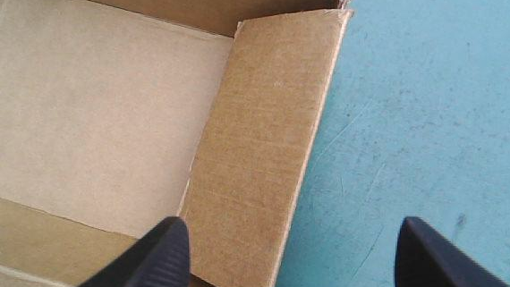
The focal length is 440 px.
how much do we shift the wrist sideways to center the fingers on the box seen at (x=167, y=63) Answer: left by 100 mm
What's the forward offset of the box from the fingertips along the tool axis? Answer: roughly 259 mm
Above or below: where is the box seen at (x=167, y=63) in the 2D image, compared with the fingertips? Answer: above
